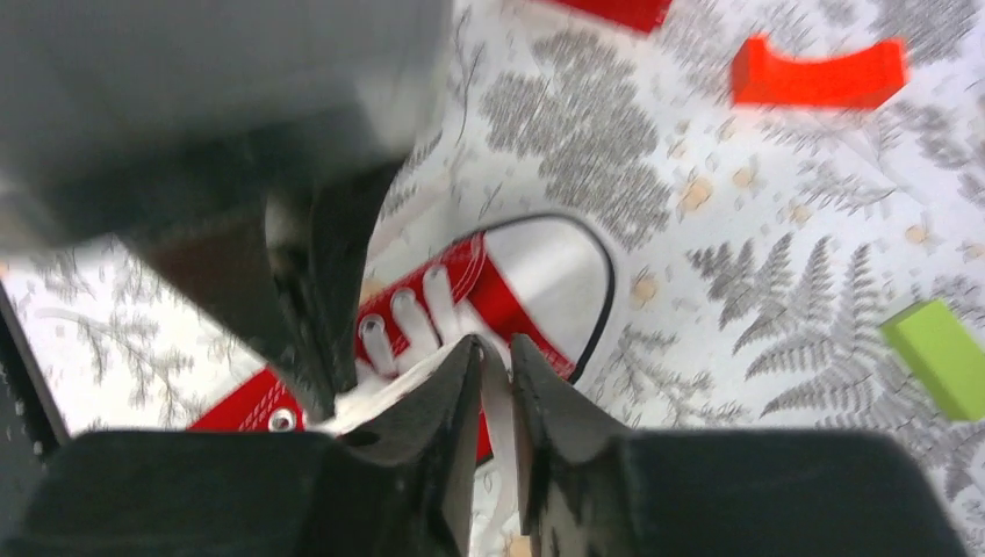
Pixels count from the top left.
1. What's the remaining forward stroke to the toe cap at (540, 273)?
~5.1 centimeters
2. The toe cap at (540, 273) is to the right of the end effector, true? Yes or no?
Yes
